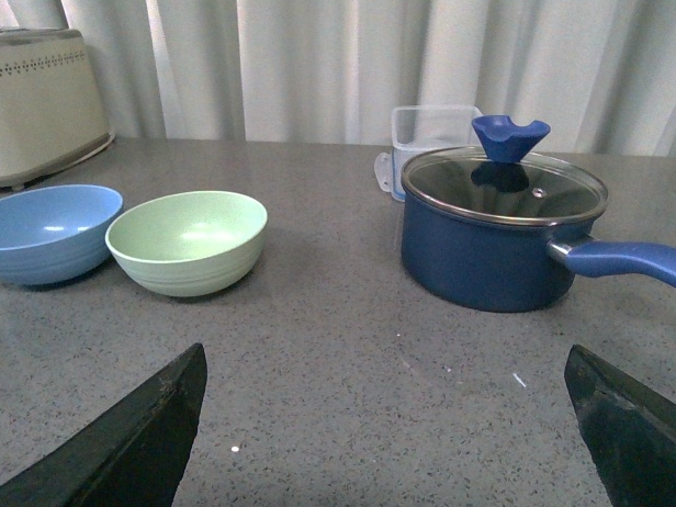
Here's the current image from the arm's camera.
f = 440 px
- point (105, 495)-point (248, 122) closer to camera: point (105, 495)
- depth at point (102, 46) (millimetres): 746
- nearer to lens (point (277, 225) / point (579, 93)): point (277, 225)
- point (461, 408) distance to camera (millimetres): 281
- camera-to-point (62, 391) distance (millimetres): 295
